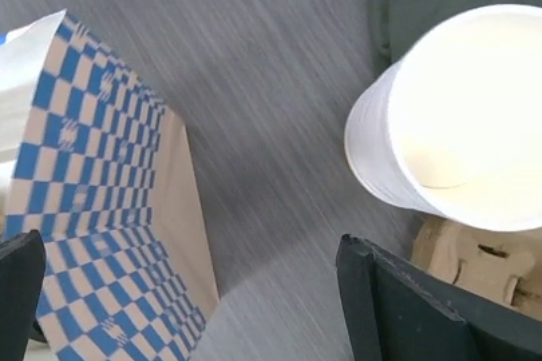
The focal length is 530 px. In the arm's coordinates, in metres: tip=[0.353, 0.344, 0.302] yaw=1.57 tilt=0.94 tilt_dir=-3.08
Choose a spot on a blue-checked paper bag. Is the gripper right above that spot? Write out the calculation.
Blue-checked paper bag: pixel (102, 182)
Spot straight below the gripper: (223, 227)
Error right in the image ≈ -0.048 m
Error up in the image ≈ 0.024 m
Image right, in the arm's axes = (cos(yaw), sin(yaw)) = (cos(1.57), sin(1.57)) = (0.001, 1.000)
Image up, in the arm's axes = (-sin(yaw), cos(yaw)) = (-1.000, 0.001)
Move = error right × image right + error up × image up = -0.048 × (0.001, 1.000) + 0.024 × (-1.000, 0.001) = (-0.024, -0.048) m
Target = tip + move = (0.353, 0.344) + (-0.024, -0.048) = (0.329, 0.296) m
Length of the move = √((-0.024)² + (-0.048)²) = 0.054 m
Lined up (within 0.02 m)? 0.054 ≥ 0.02, so no
